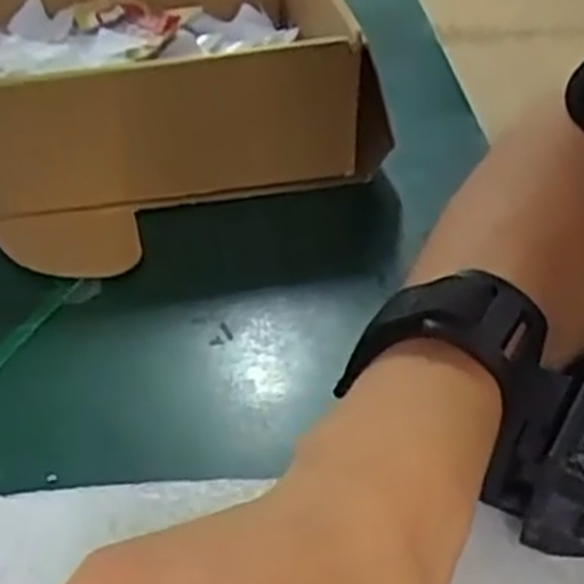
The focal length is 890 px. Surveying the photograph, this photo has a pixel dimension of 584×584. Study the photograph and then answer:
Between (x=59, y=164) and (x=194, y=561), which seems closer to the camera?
(x=194, y=561)

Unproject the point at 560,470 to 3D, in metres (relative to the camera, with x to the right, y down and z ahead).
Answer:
(0.075, 0.050, 0.249)

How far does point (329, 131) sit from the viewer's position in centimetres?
43.5

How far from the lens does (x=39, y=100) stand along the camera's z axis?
38.4 cm

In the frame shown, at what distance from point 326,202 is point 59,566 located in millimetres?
240

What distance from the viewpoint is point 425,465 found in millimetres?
231

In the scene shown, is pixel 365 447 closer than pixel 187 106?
Yes

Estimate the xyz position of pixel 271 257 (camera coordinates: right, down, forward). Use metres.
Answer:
(-0.010, -0.017, 0.446)

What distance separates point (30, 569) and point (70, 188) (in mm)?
207

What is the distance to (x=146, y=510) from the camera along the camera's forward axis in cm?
27.8

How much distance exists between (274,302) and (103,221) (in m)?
0.108

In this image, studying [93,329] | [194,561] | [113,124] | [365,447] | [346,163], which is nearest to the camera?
[194,561]

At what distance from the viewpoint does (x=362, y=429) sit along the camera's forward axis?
0.789 ft

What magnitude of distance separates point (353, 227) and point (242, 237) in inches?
2.18

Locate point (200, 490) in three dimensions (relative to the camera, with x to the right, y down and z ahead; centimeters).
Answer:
(-3.0, 6.5, 28.6)

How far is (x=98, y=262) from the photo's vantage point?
0.452 meters

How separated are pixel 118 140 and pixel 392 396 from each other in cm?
21.4

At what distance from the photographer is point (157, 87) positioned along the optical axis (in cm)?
39.7

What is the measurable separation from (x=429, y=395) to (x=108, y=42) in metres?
0.333

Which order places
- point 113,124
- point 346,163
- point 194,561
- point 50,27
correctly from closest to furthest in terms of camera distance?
point 194,561 → point 113,124 → point 346,163 → point 50,27

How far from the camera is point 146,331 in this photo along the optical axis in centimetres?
36.5

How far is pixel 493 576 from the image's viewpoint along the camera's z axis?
0.264 meters

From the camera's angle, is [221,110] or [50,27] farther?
[50,27]
